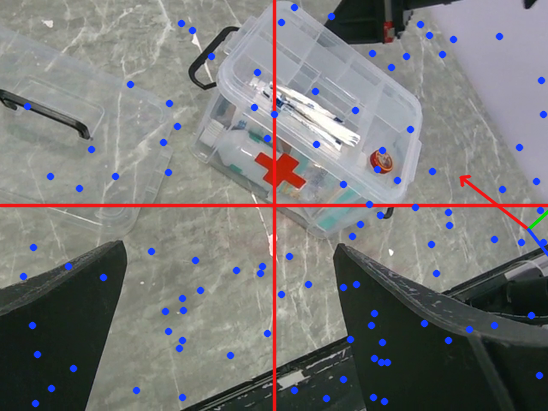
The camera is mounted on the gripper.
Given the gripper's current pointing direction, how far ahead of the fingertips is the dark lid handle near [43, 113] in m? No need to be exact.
0.19
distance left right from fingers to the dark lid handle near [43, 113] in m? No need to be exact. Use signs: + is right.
-0.17
